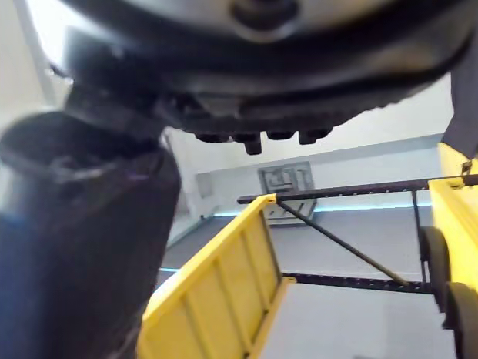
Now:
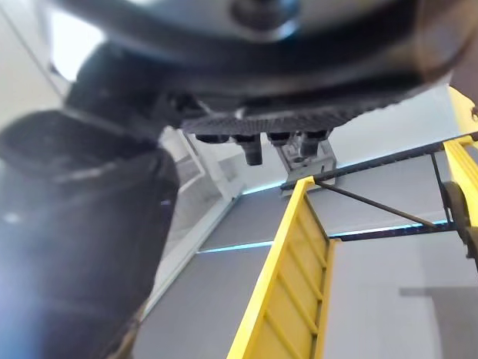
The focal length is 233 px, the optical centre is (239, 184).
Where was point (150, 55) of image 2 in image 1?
moved
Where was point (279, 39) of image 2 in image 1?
moved
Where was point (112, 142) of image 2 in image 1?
on the gripper
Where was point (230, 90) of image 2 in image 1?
on the gripper
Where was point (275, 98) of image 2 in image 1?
on the gripper
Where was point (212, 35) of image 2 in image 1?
moved
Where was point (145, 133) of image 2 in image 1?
on the gripper
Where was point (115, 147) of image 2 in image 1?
on the gripper
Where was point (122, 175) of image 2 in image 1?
on the gripper
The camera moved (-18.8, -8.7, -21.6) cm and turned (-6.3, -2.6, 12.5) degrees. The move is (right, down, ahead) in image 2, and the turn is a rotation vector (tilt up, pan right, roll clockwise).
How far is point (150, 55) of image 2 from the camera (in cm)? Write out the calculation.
Match in image 1: it moved, so can't triangulate
Depth ≈ 4.3 cm
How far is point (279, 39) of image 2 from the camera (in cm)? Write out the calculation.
Match in image 1: it moved, so can't triangulate
Depth ≈ 4.2 cm
